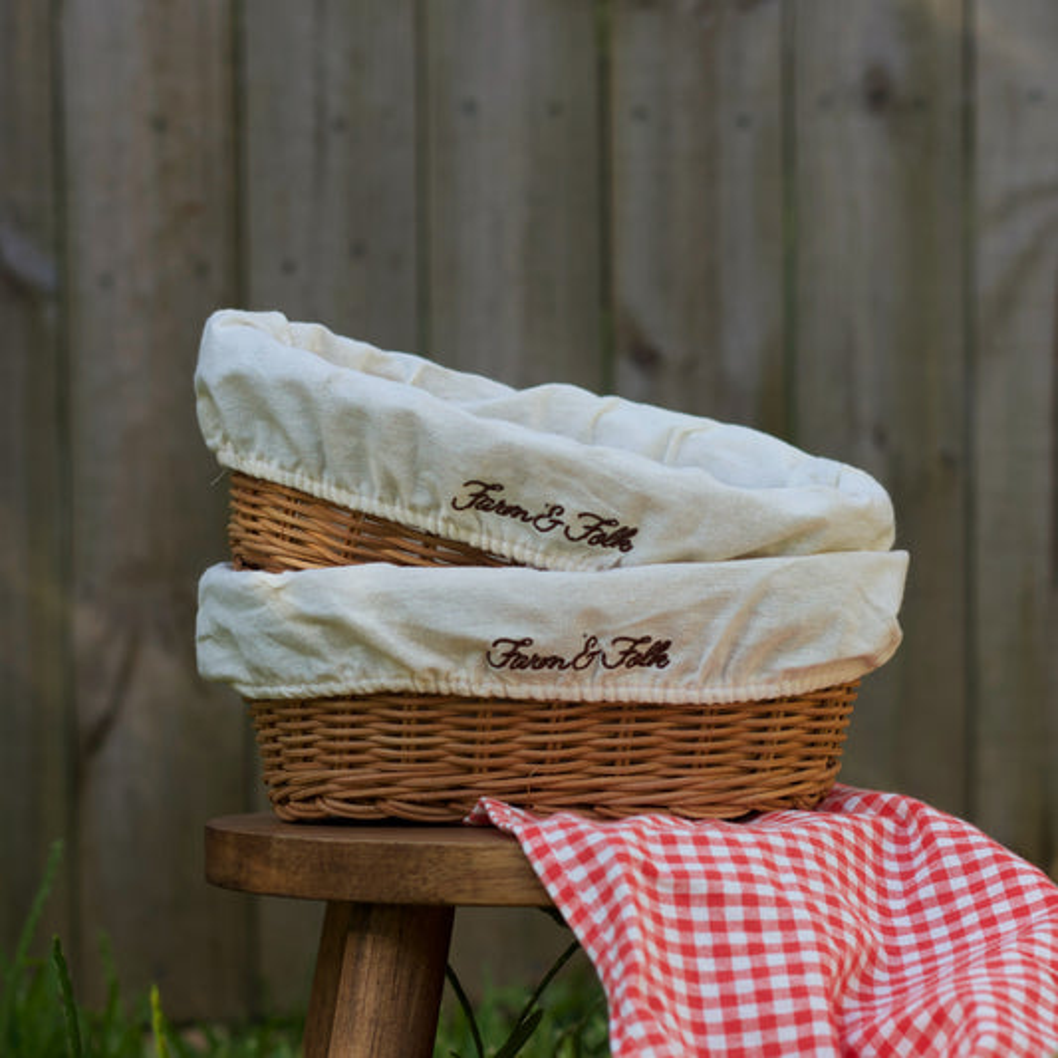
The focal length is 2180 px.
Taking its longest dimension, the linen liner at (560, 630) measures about 36.7 centimeters.
